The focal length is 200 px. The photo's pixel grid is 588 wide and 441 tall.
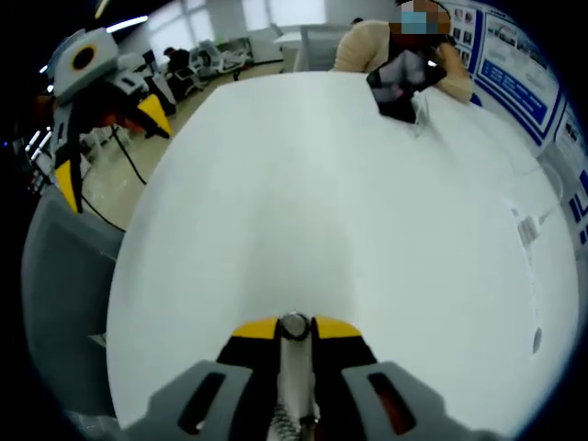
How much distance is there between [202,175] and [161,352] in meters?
0.211

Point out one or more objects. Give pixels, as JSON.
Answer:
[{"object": "metal pin", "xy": [294, 323]}]

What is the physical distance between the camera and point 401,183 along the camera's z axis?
7.44 inches

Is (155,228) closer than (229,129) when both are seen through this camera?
Yes

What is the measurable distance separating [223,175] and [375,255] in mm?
189

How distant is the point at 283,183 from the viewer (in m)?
0.200

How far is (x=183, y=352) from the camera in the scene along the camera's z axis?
0.121 metres

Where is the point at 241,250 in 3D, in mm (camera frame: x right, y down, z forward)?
(-50, 20, 166)

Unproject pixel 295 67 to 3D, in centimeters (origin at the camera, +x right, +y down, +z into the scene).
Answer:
(-1.5, -143.0, 128.6)

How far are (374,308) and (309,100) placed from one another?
0.343m

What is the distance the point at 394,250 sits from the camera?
0.154 metres

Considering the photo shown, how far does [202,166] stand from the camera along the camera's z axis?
23.1 cm

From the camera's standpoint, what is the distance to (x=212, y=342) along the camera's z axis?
0.418 ft

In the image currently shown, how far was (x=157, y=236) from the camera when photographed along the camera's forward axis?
0.182 m

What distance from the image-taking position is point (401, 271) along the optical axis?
0.472 ft

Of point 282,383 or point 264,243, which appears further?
point 264,243

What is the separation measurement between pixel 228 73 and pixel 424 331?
464.6 centimetres

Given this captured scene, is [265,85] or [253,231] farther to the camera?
[265,85]
